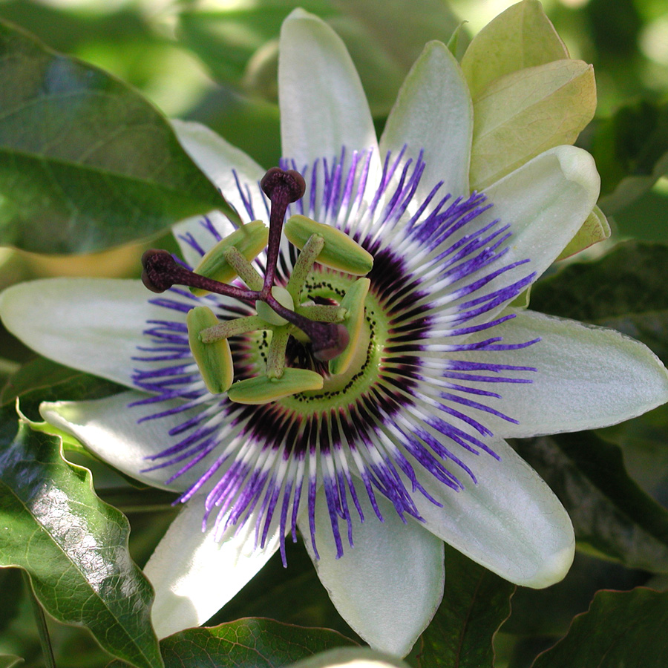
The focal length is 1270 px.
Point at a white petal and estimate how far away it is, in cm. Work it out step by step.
Position in the image: (540, 211)
Edge pixels: (469, 323), (580, 149)
Apparent size = √((580 − 469)² + (323 − 149)²) = 206 px
Real size ≈ 2.8 cm
Distance = focal length × real size ÷ apparent size = 1270 × 2.8 ÷ 206 = 17.3 cm
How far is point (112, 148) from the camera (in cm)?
18.3
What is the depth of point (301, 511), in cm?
18.1
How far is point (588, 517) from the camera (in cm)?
19.2
